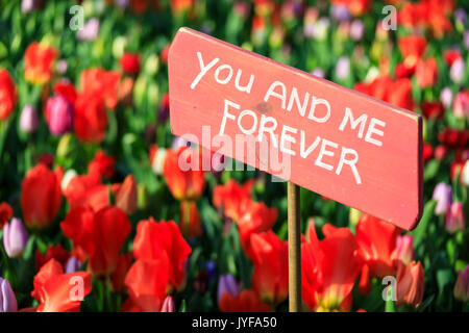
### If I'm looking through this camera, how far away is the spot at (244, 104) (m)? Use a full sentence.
The spot at (244, 104) sits 1.2 metres from the camera.

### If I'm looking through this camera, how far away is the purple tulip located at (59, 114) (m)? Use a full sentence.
The purple tulip located at (59, 114) sits 1.9 metres from the camera.

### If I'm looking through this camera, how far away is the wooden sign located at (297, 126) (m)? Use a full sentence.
The wooden sign located at (297, 126) sits 1.2 metres from the camera.

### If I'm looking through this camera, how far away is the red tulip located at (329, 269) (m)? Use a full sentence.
The red tulip located at (329, 269) sits 1.3 metres from the camera.

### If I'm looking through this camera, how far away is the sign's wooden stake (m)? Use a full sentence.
The sign's wooden stake sits 1.2 metres from the camera.

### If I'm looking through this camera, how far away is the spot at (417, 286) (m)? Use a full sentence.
The spot at (417, 286) sits 1.3 metres from the camera.

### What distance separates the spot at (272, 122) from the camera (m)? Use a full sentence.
From the lens, the spot at (272, 122) is about 1.2 metres away.

